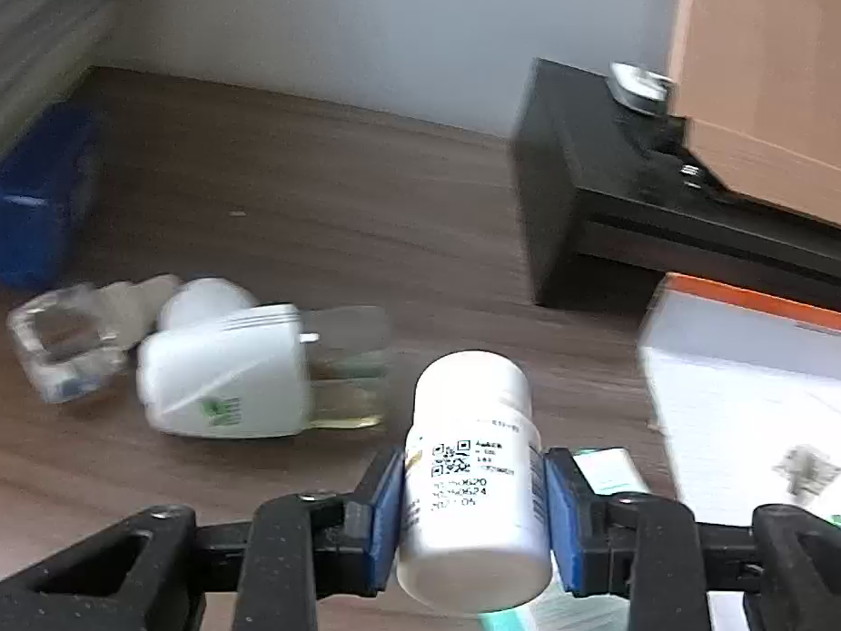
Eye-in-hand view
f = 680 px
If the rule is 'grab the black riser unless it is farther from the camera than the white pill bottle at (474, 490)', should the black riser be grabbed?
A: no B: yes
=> A
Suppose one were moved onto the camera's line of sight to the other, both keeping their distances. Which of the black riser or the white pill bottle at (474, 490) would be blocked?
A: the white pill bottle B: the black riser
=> B
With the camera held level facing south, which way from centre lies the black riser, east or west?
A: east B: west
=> B
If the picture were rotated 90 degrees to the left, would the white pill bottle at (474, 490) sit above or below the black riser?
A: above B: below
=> B
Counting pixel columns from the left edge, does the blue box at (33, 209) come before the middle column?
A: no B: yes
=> B
